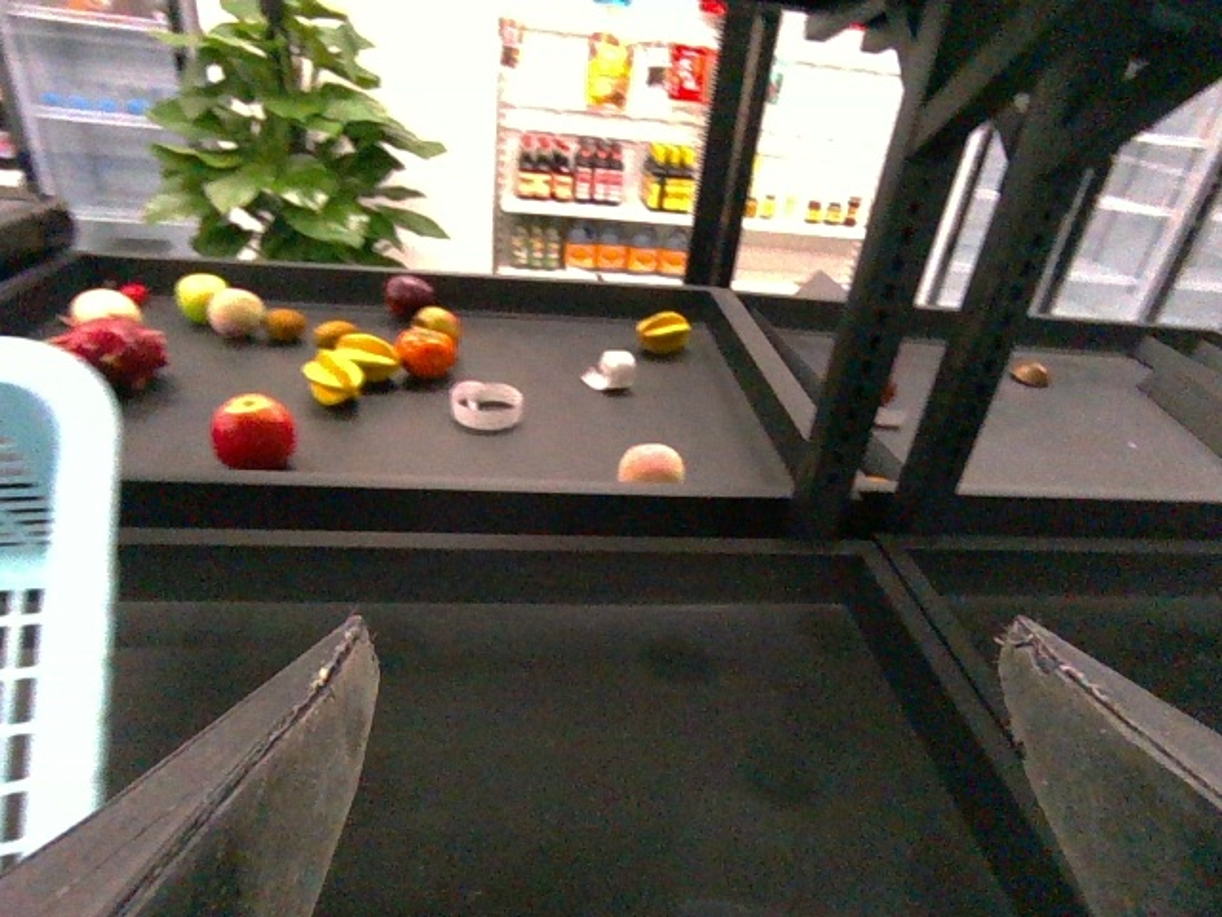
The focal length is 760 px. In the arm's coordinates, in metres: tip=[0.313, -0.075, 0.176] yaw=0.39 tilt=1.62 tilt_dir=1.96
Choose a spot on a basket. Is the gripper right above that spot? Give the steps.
Basket: pixel (58, 405)
Spot straight below the gripper: below the image
Error right in the image ≈ -0.197 m
Error up in the image ≈ 0.163 m
Image right, in the arm's axes = (cos(yaw), sin(yaw)) = (cos(0.39), sin(0.39)) = (0.925, 0.380)
Image up, in the arm's axes = (-sin(yaw), cos(yaw)) = (-0.380, 0.925)
Move = error right × image right + error up × image up = -0.197 × (0.925, 0.380) + 0.163 × (-0.380, 0.925) = (-0.244, 0.076) m
New position = tip + move = (0.313, -0.075) + (-0.244, 0.076) = (0.069, 0.001) m
Distance to move = √((-0.244)² + 0.076²) = 0.256 m
Lined up (within 0.02 m)? 0.256 ≥ 0.02, so no
